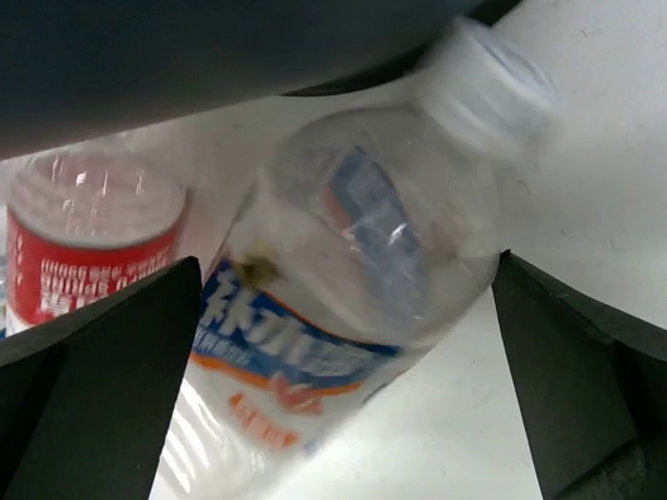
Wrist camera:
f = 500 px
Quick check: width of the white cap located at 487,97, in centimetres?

My estimate is 3.9 cm.

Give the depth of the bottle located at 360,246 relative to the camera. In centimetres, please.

12.3 cm or so.

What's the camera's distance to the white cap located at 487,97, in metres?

Roughly 0.135 m.

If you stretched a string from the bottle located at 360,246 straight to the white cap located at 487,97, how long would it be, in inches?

My estimate is 2.1 in.

